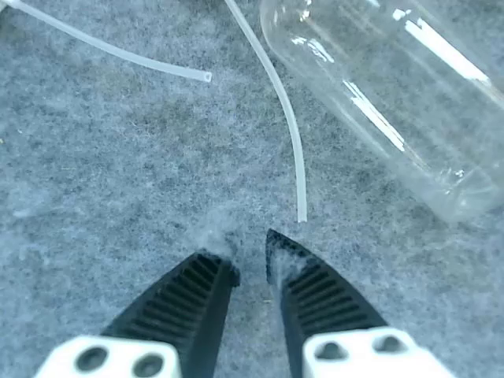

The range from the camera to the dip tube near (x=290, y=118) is 13.3 cm.
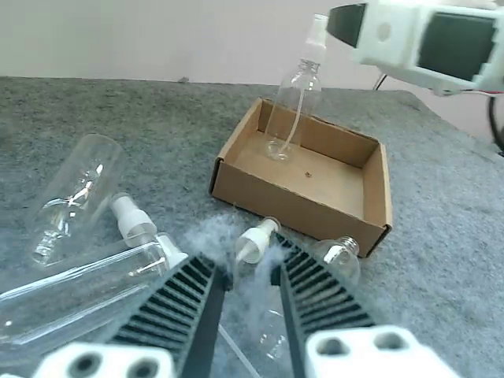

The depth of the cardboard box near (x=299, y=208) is 30.0 cm.
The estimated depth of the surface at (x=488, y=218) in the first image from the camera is 12.6 cm.
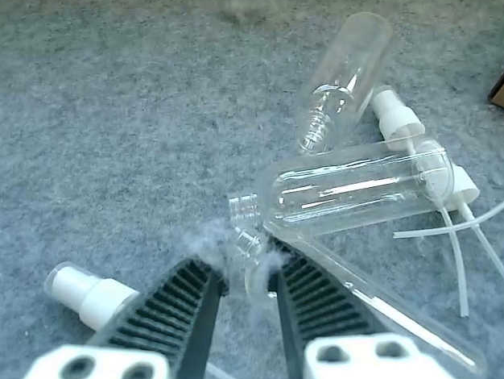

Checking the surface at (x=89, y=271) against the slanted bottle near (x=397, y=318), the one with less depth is the slanted bottle near (x=397, y=318).
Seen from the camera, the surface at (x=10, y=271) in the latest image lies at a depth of 19.5 cm.
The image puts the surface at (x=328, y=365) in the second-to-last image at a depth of 7.2 cm.
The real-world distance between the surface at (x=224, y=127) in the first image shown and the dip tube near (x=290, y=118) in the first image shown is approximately 2.5 cm.
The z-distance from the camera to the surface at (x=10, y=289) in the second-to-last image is 21.2 cm.
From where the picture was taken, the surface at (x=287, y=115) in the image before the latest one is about 37.3 cm away.
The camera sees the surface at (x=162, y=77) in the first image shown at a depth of 13.8 cm.
